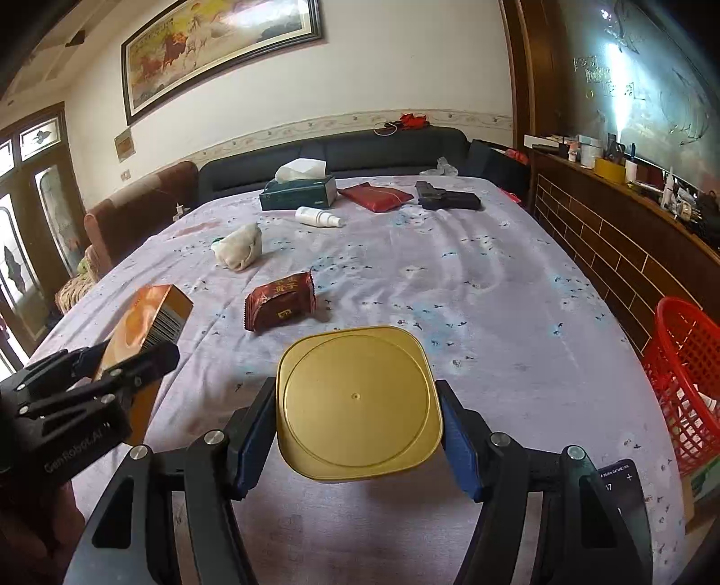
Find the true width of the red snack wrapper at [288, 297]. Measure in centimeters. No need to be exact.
4 cm
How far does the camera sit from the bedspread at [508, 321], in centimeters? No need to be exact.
22 cm
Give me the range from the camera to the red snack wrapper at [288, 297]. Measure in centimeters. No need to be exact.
24 cm
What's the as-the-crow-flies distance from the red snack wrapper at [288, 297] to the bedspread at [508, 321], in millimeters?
197 mm
